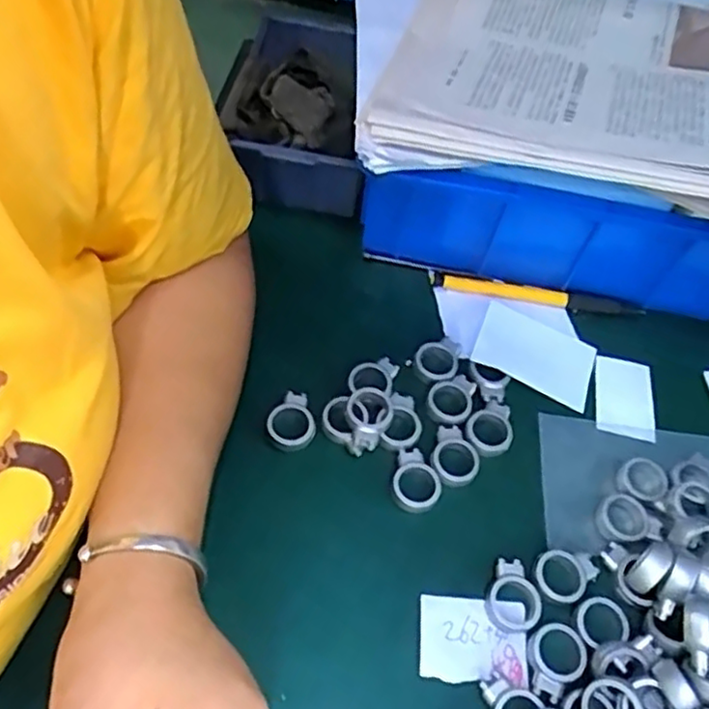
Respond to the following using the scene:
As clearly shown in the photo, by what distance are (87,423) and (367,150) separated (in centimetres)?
20.7

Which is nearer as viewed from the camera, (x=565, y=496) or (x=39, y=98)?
(x=39, y=98)

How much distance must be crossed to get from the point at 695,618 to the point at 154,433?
25.2 centimetres

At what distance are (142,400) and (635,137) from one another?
28.9 centimetres

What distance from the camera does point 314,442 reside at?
36.9 cm

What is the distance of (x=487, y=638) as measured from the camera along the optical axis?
32.1 cm

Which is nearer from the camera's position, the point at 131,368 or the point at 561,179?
the point at 131,368

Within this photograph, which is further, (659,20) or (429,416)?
(659,20)

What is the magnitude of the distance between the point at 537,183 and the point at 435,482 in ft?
0.575

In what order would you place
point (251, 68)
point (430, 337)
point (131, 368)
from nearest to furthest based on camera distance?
point (131, 368)
point (430, 337)
point (251, 68)

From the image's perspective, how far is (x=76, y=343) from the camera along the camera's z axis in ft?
0.738

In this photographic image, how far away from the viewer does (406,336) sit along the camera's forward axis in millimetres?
410

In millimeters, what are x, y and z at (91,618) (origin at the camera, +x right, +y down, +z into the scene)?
(-88, 88, 220)

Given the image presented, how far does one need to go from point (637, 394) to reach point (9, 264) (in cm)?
35.5

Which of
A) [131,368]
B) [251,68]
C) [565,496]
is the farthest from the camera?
[251,68]

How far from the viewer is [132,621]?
217 mm

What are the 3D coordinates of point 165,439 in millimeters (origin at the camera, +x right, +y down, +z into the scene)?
(-77, 35, 270)

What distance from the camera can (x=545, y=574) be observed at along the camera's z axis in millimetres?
335

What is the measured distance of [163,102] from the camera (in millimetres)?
241

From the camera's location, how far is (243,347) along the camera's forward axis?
0.336 metres

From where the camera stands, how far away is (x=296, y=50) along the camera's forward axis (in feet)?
1.637

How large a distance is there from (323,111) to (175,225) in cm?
18.7

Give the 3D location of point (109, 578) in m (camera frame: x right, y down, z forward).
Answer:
(-0.086, 0.078, 0.231)
